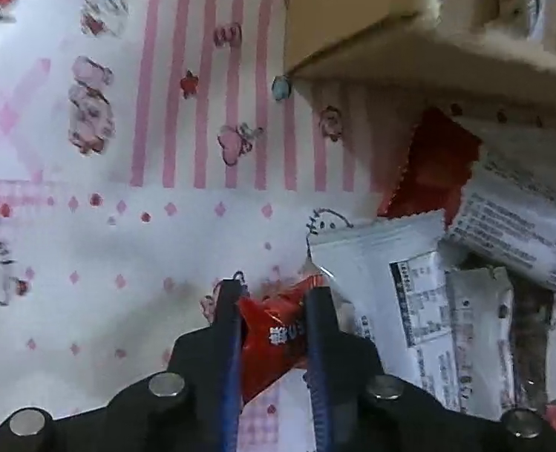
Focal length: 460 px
how far is the surface at x=168, y=191 from the surface at x=275, y=207 in real life
(Unit: centimeters)
=> 3.4 cm
Is the separation between the surface at x=110, y=81 and the camera under 30 cm? Return a boolean.
=> True
Q: distance between the surface at x=133, y=116 and the surface at x=146, y=420? (Unit: centimeters)
=> 9.6 cm
